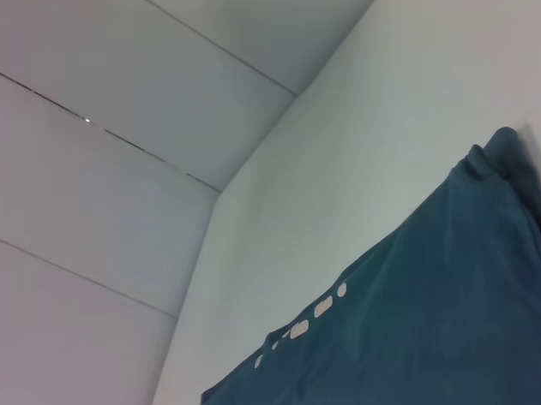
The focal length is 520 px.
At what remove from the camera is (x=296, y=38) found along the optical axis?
102.0 centimetres

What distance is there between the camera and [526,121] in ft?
1.288

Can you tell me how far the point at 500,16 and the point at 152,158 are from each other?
0.950 meters

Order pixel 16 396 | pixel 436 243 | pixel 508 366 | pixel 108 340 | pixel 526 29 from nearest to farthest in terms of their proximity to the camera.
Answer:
pixel 508 366, pixel 436 243, pixel 526 29, pixel 16 396, pixel 108 340

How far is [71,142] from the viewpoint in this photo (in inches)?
46.95

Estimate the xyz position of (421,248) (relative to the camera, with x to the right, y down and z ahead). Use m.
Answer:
(0.113, 0.035, 0.389)

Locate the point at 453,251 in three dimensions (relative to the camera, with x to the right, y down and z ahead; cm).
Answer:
(12.5, 3.4, 35.7)

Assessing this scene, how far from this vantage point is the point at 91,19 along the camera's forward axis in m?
1.033

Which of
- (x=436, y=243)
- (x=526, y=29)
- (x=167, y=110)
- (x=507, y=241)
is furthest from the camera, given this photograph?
(x=167, y=110)

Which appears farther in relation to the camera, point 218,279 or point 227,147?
point 227,147

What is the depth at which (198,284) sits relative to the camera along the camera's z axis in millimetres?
1112

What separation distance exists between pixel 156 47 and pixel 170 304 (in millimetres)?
544

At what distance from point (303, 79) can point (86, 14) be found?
1.463 ft

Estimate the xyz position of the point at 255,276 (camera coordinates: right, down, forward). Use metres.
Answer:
(-0.022, 0.113, 0.790)

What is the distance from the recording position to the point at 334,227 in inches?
24.17

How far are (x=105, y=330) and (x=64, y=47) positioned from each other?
582 millimetres

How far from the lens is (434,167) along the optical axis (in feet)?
1.570

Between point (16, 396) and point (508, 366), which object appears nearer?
point (508, 366)

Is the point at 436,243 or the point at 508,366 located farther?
the point at 436,243

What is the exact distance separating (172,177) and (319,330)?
2.953ft

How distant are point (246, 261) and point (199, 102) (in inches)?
17.47

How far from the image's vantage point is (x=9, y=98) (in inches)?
45.51

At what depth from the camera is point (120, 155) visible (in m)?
1.251
